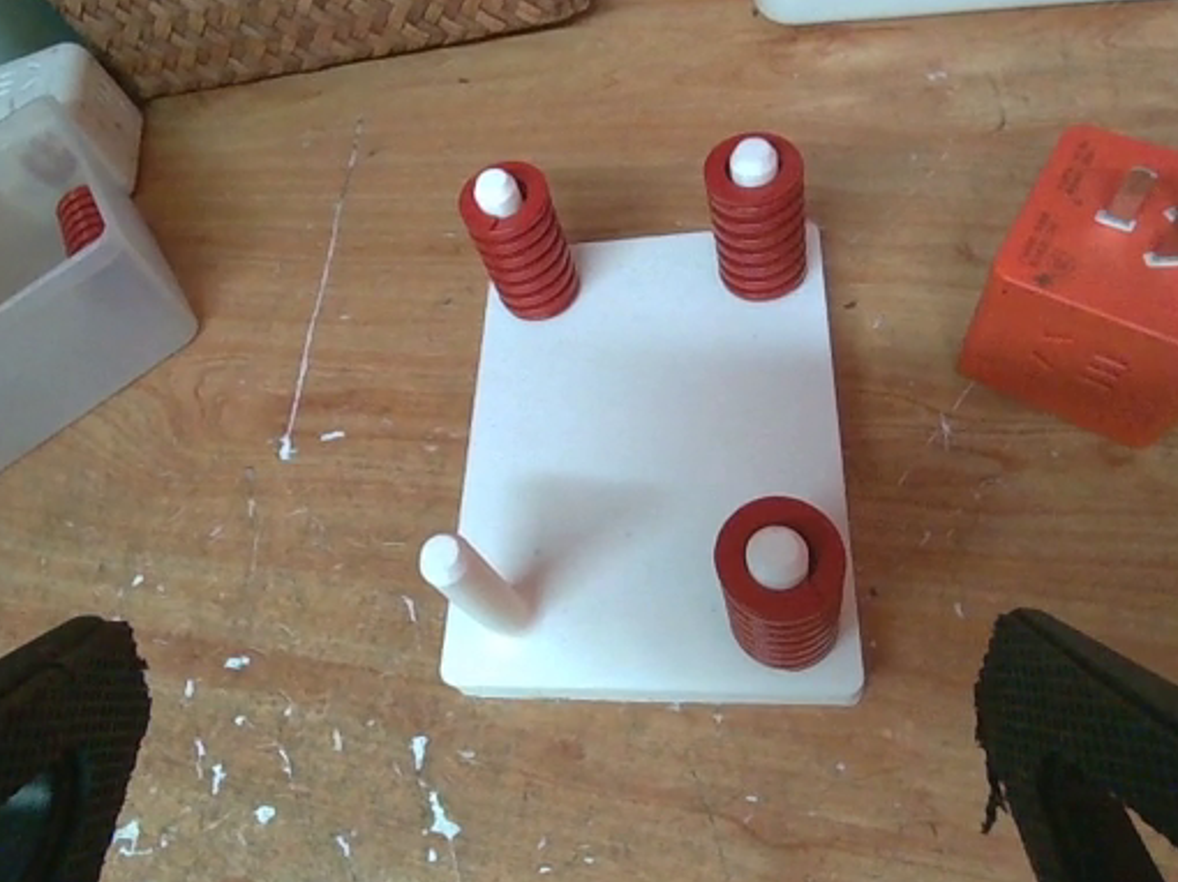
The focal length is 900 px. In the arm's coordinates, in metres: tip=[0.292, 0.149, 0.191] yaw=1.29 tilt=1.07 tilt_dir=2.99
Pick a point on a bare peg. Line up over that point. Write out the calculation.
Bare peg: at (472, 587)
Going straight down, the gripper lands at: (716, 828)
Gap right in the picture ≈ -0.051 m
Gap up in the picture ≈ 0.051 m
Picture right, in the arm's axes = (cos(yaw), sin(yaw)) = (cos(1.29), sin(1.29)) = (0.277, 0.961)
Picture up, in the arm's axes = (-sin(yaw), cos(yaw)) = (-0.961, 0.277)
Move = gap right × picture right + gap up × picture up = -0.051 × (0.277, 0.961) + 0.051 × (-0.961, 0.277) = (-0.063, -0.035) m
Goal = tip + move = (0.292, 0.149) + (-0.063, -0.035) = (0.229, 0.114) m
Length of the move = √((-0.063)² + (-0.035)²) = 0.072 m
Already lined up (within 0.02 m)? 0.072 ≥ 0.02, so no
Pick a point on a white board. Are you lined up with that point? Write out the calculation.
White board: at (664, 469)
Going straight down, the gripper lands at: (716, 828)
Gap right in the picture ≈ -0.006 m
Gap up in the picture ≈ 0.099 m
Picture right, in the arm's axes = (cos(yaw), sin(yaw)) = (cos(1.29), sin(1.29)) = (0.277, 0.961)
Picture up, in the arm's axes = (-sin(yaw), cos(yaw)) = (-0.961, 0.277)
Move = gap right × picture right + gap up × picture up = -0.006 × (0.277, 0.961) + 0.099 × (-0.961, 0.277) = (-0.097, 0.022) m
Goal = tip + move = (0.292, 0.149) + (-0.097, 0.022) = (0.195, 0.171) m
Length of the move = √((-0.097)² + 0.022²) = 0.099 m
Lined up (within 0.02 m)? 0.099 ≥ 0.02, so no
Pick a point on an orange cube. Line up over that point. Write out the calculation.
Orange cube: at (1137, 282)
Going straight down, the gripper lands at: (716, 828)
Gap right in the picture ≈ 0.124 m
Gap up in the picture ≈ 0.117 m
Picture right, in the arm's axes = (cos(yaw), sin(yaw)) = (cos(1.29), sin(1.29)) = (0.277, 0.961)
Picture up, in the arm's axes = (-sin(yaw), cos(yaw)) = (-0.961, 0.277)
Move = gap right × picture right + gap up × picture up = 0.124 × (0.277, 0.961) + 0.117 × (-0.961, 0.277) = (-0.078, 0.152) m
Goal = tip + move = (0.292, 0.149) + (-0.078, 0.152) = (0.214, 0.301) m
Length of the move = √((-0.078)² + 0.152²) = 0.171 m
Already lined up (within 0.02 m)? 0.171 ≥ 0.02, so no
